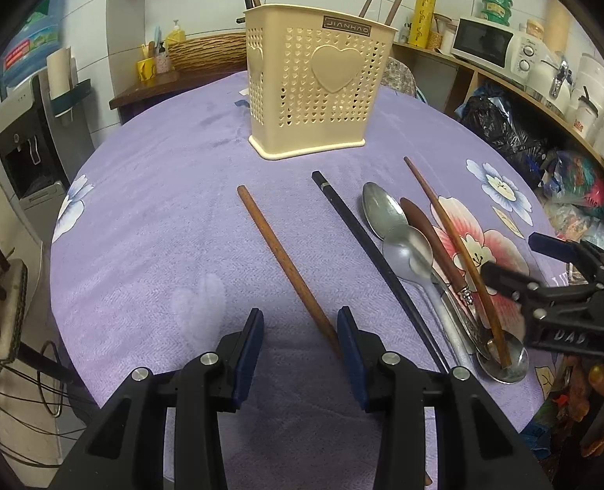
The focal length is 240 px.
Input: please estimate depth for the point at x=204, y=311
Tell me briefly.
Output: Approximately 126 mm.
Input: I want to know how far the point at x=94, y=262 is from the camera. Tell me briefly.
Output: Somewhere near 133 mm.
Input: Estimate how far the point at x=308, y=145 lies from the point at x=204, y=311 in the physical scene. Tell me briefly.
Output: It's about 192 mm.
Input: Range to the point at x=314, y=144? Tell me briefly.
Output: 240 mm, roughly.
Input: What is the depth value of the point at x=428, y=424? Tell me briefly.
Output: That's 91 mm.
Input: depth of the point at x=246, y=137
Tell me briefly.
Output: About 253 mm.
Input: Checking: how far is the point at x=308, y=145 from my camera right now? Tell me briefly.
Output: Roughly 238 mm from the viewpoint.
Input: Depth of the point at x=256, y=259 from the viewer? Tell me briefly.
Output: Roughly 152 mm from the viewpoint.
